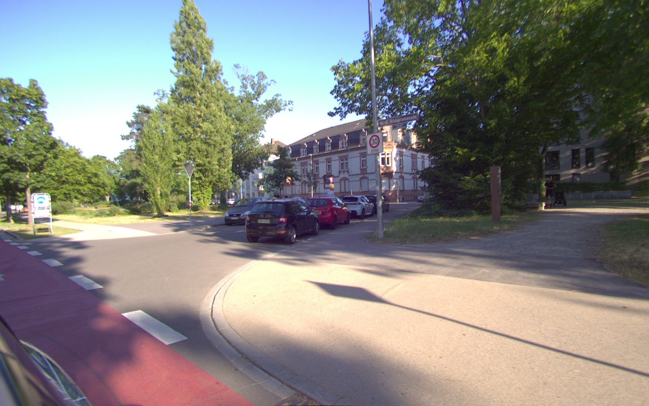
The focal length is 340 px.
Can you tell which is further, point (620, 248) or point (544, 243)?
point (544, 243)

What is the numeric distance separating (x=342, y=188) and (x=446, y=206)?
44.8 meters

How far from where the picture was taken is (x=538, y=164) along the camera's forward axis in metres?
16.2

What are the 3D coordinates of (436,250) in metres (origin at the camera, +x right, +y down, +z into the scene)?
(2.61, 1.05, 7.54)

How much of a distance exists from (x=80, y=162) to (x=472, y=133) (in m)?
56.1

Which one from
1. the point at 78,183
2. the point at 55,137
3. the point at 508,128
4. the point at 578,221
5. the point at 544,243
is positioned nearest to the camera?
the point at 544,243

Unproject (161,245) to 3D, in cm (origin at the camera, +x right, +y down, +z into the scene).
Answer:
(-505, 135, 1077)

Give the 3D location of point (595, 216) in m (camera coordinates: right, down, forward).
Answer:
(9.41, 0.49, 11.48)

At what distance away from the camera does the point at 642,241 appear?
262 inches

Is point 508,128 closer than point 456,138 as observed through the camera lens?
Yes

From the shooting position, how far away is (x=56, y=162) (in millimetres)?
23239

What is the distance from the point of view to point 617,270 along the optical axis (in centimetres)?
499

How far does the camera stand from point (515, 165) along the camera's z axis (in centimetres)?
1420

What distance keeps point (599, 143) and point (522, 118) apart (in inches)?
1367

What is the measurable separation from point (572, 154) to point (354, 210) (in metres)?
36.0

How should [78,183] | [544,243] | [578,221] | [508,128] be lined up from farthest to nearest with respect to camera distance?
1. [78,183]
2. [508,128]
3. [578,221]
4. [544,243]

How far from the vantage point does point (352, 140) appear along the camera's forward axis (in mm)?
58637

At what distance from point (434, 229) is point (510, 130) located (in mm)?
7087

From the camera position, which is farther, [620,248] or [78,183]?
[78,183]

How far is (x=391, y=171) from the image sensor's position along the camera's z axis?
53.6m

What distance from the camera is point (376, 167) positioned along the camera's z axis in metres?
54.5

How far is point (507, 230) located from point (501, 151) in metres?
6.14

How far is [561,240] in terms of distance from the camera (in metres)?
7.57
